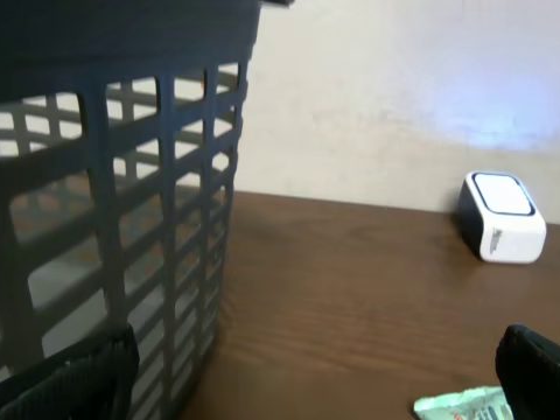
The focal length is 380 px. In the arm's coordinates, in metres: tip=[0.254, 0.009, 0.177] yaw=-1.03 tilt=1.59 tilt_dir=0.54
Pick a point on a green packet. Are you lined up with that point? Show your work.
Green packet: at (480, 403)
Where the gripper would land if lowered vertically: below the image
Error right in the image ~ 0.146 m
Error up in the image ~ 0.123 m
Image right, in the arm's axes = (cos(yaw), sin(yaw)) = (cos(-1.03), sin(-1.03)) = (0.515, -0.857)
Image up, in the arm's axes = (-sin(yaw), cos(yaw)) = (0.857, 0.515)
Move = error right * image right + error up * image up = 0.146 * (0.515, -0.857) + 0.123 * (0.857, 0.515) = (0.181, -0.062) m
Goal = tip + move = (0.254, 0.009) + (0.181, -0.062) = (0.435, -0.053) m
Distance to move = sqrt(0.181**2 + (-0.062)**2) = 0.191 m
Lined up (within 0.02 m)? 0.191 >= 0.02, so no
